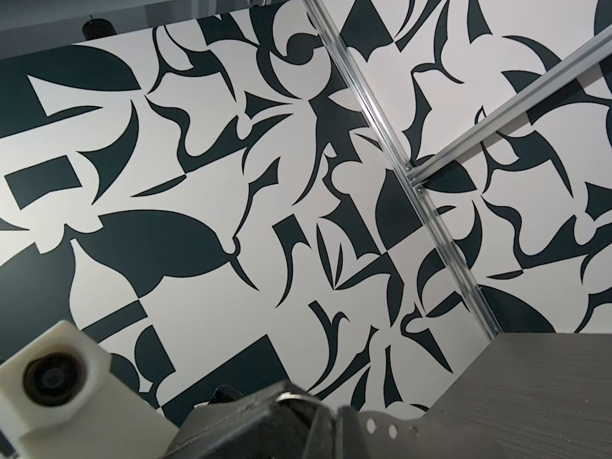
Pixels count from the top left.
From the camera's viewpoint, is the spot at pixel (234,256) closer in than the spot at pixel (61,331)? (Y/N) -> N.
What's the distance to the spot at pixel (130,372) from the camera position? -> 619 millimeters.
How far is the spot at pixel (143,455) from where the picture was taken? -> 165 millimeters.
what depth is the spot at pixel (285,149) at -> 773 millimeters.
